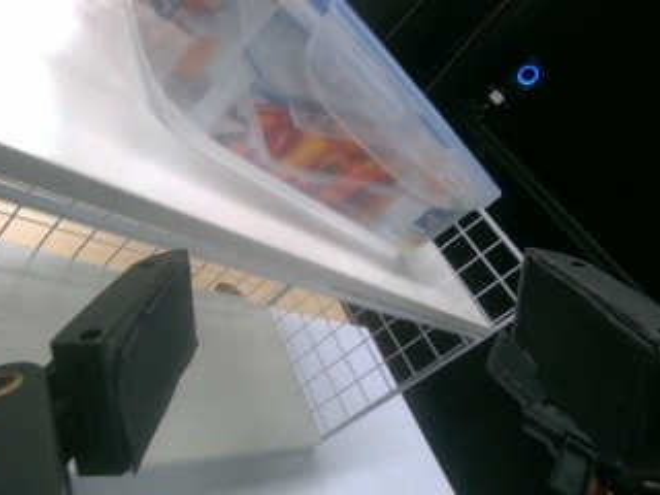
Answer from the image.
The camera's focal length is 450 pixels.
### Who's closer to the camera, point x=312, y=343 or the box @ x=328, y=114?
The box @ x=328, y=114.

### Which is closest to the camera between point x=199, y=219 and point x=335, y=130?
Point x=199, y=219.

### Is point x=143, y=75 at less than 300 mm from the camera? (Y/N)
Y.

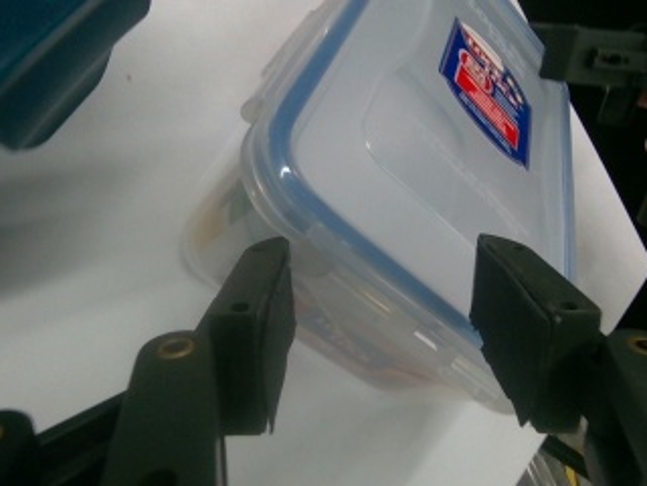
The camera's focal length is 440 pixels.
### Who's closer to the camera, point x=324, y=349 or point x=33, y=132?
Point x=33, y=132.

### Which is closest to the camera between point x=421, y=452 and point x=512, y=373?
Point x=512, y=373.

### Is point x=146, y=292 at less than 260 mm from the camera? (Y/N)
Y.

